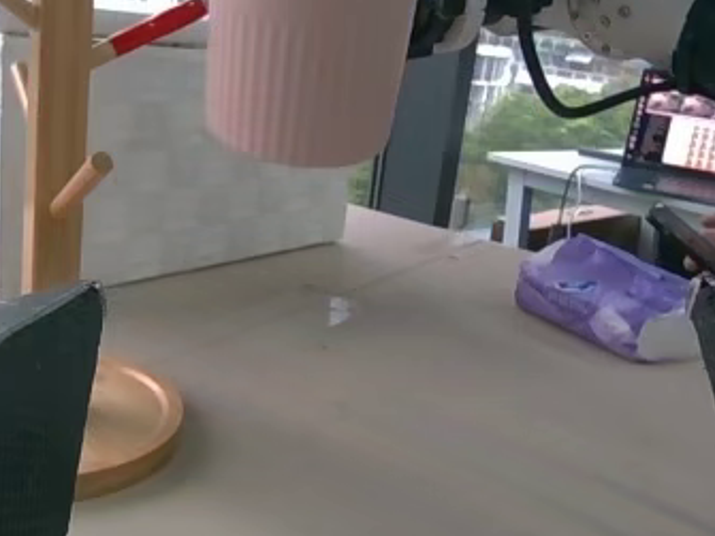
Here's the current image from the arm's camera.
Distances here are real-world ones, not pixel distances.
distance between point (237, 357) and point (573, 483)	199 mm.
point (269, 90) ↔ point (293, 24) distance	30 mm.
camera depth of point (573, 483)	407 mm.
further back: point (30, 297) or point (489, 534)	Point (489, 534).
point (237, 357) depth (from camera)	493 mm.
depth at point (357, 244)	783 mm.
